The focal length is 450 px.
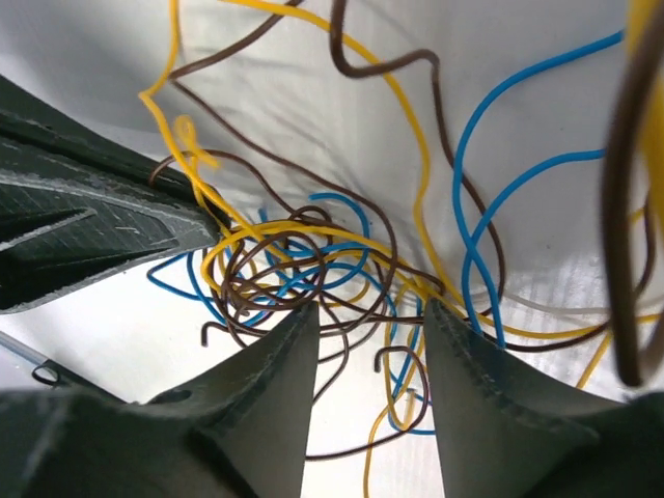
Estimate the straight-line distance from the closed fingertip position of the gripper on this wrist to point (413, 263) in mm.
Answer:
20

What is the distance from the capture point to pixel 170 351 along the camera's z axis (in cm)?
33.4

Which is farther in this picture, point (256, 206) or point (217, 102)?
point (256, 206)

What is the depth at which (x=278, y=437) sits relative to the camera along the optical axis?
0.265 ft

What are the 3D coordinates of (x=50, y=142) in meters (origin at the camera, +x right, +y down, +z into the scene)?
(-0.079, -0.030, 0.133)

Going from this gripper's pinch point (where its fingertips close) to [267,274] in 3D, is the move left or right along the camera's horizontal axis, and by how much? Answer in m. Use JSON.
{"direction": "left", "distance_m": 0.038}

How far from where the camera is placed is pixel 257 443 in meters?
0.068

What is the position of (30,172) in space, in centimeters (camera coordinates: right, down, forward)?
(-8.0, -2.0, 12.7)

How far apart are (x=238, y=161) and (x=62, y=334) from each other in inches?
16.21

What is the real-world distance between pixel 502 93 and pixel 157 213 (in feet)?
0.338

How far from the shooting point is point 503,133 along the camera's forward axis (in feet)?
0.341

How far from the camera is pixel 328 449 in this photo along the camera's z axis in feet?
0.984

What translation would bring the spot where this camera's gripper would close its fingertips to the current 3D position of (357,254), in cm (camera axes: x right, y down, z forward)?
(-0.4, -1.7, 0.8)

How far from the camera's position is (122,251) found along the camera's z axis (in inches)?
6.01

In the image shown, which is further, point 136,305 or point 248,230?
point 136,305

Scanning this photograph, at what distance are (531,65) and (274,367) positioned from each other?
8.2 centimetres

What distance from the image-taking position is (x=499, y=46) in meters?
0.093

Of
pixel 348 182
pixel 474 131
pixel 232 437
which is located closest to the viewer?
pixel 232 437

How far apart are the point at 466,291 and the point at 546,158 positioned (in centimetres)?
5.2

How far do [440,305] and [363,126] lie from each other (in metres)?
0.055

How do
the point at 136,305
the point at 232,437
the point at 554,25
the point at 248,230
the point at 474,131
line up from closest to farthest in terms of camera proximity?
the point at 232,437, the point at 554,25, the point at 474,131, the point at 248,230, the point at 136,305

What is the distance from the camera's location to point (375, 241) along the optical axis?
0.150 m

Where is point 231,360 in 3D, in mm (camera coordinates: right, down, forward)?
(-21, 23, 96)

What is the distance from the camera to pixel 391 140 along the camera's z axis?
122mm

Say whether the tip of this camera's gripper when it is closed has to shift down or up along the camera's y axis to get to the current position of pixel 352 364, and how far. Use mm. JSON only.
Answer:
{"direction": "down", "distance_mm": 35}
